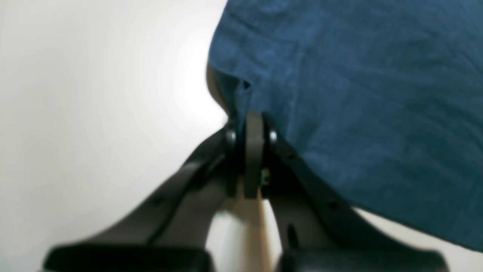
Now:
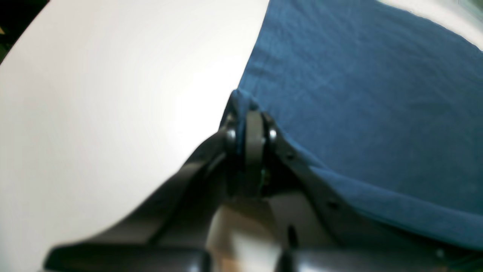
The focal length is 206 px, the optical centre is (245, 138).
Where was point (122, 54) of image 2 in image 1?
out of view
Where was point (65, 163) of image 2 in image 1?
out of view
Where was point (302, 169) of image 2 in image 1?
on the gripper
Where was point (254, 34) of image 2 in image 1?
out of view
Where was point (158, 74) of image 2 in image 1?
out of view
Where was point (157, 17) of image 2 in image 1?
out of view
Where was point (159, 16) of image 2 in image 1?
out of view
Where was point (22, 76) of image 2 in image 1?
out of view
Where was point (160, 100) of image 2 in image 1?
out of view
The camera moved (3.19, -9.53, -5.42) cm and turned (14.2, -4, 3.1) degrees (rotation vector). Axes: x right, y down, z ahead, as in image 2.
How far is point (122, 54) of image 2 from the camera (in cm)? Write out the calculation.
Same point in image 1: out of view, so can't triangulate
Depth ~ 25.1 cm
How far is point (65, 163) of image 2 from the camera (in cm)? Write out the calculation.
Same point in image 1: out of view, so can't triangulate
Depth ~ 19.4 cm
